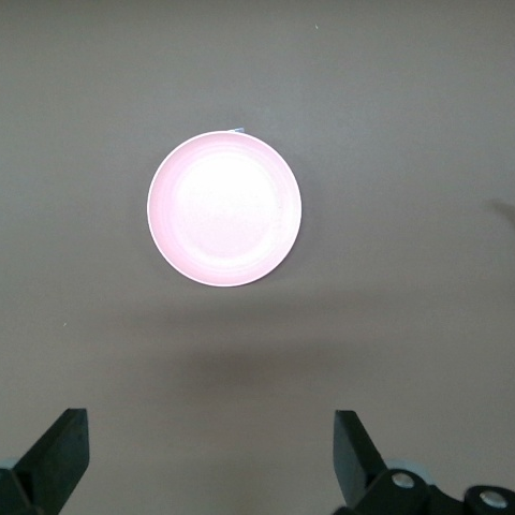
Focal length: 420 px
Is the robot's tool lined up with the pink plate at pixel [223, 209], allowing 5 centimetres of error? No
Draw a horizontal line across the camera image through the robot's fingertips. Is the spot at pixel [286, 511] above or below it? Below
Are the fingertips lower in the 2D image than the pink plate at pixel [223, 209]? Yes
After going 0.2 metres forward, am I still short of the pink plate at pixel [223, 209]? Yes
